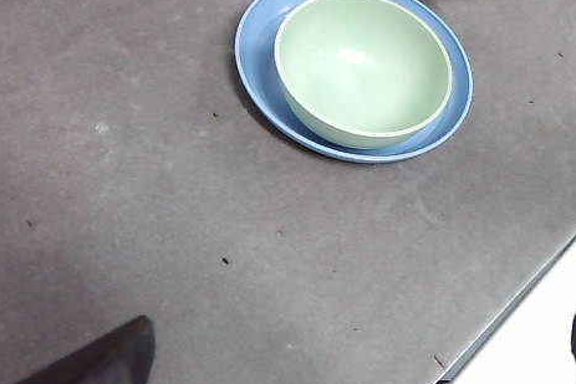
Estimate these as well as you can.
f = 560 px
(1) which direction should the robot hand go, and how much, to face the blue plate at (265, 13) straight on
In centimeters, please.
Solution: Left: 8.5 cm / up: 4.6 cm.
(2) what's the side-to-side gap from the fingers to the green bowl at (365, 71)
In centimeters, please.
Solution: Left: 0.1 cm.
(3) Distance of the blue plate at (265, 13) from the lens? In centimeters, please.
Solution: 47.7 cm.
